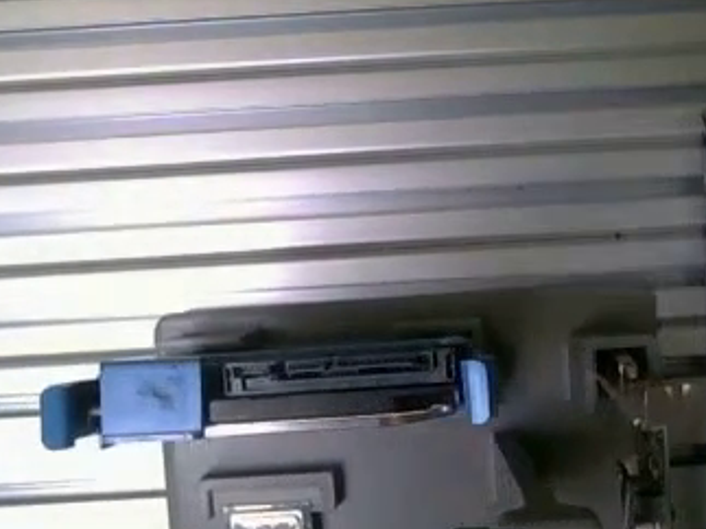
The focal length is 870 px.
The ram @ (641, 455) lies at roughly 320 mm from the camera.
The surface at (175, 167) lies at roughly 387 mm from the camera.
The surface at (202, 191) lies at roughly 385 mm from the camera.
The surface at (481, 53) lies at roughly 376 mm from the camera.
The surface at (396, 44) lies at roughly 379 mm from the camera.
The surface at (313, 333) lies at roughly 379 mm from the camera.
